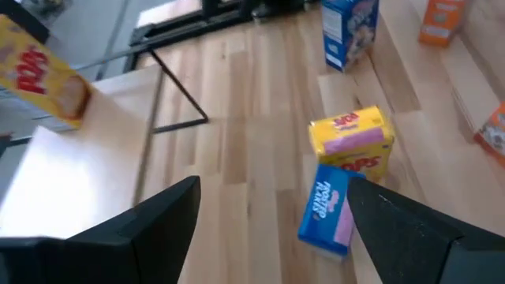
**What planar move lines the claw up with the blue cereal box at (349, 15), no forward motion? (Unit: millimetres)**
right 117 mm, up 102 mm

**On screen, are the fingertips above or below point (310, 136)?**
below

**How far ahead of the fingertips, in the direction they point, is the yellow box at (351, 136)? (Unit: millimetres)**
132 mm

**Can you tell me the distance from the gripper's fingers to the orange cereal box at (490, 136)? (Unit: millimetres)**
328 mm

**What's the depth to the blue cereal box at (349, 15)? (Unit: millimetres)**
340 mm

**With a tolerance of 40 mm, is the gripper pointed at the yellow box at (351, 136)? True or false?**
false

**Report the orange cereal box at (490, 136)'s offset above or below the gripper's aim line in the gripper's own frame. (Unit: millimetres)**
down 38 mm

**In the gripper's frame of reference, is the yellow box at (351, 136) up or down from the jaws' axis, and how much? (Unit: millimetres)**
down 20 mm

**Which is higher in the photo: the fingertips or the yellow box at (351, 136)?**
the yellow box at (351, 136)

